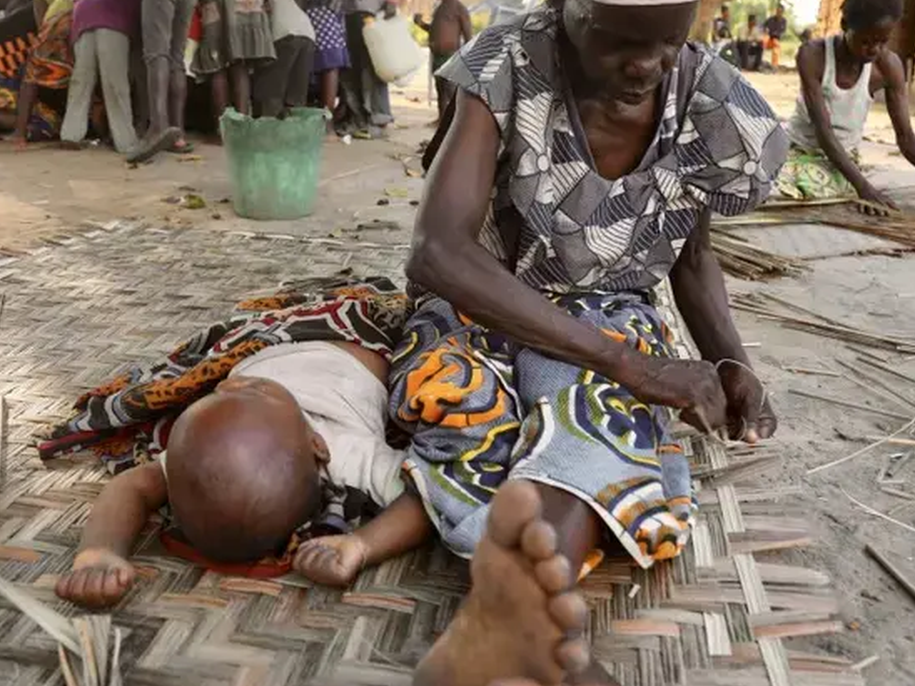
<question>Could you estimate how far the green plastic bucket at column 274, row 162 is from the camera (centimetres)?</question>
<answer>The camera is 339.6 centimetres from the green plastic bucket at column 274, row 162.</answer>
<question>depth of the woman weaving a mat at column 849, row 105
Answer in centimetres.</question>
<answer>Looks like 394.3 centimetres.</answer>
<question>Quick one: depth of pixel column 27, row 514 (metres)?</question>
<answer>The depth is 1.807 metres.</answer>
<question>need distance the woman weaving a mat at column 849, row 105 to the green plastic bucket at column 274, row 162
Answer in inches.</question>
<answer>Just about 79.4 inches.</answer>
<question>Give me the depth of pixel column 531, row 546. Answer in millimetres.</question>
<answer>Looks like 1385 millimetres.</answer>
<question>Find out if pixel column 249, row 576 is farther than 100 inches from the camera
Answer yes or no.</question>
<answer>No</answer>
